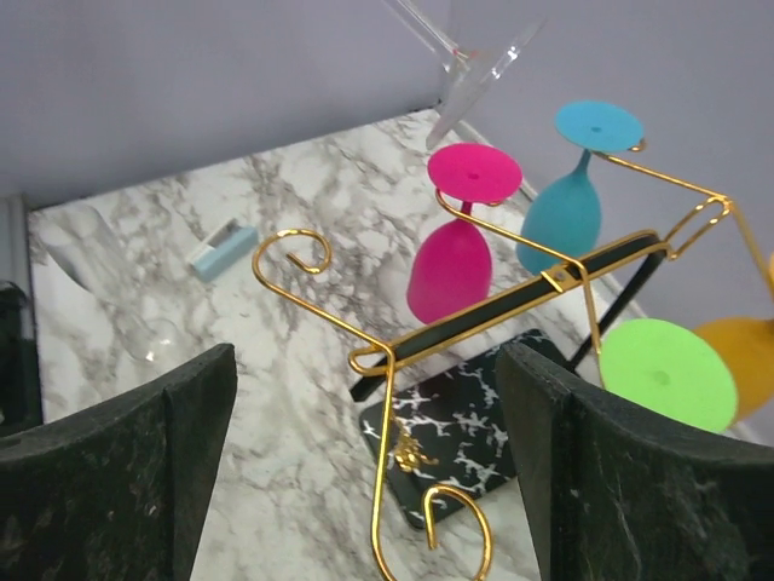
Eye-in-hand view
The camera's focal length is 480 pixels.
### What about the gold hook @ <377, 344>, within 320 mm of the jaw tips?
Yes

